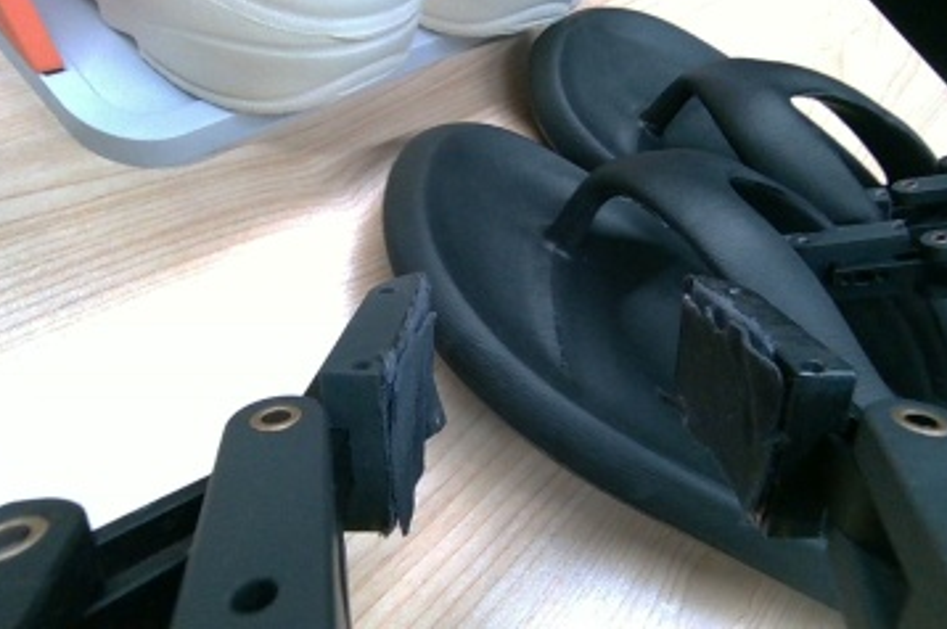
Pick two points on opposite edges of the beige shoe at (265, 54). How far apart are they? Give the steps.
True span ≈ 7.5 cm
Edges: (144, 54), (406, 54)
Span in the image = 406 - 144 = 262 px
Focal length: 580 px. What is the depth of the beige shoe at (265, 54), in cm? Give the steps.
Depth = focal length · true span / span in the image = 580 · 7.5 / 262 = 16.6 cm
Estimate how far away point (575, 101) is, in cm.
22.3
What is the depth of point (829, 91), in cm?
21.5
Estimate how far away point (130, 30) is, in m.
0.162
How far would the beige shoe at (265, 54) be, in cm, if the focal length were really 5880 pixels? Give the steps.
Depth = focal length · true span / span in the image = 5880 · 7.5 / 262 = 168.3 cm
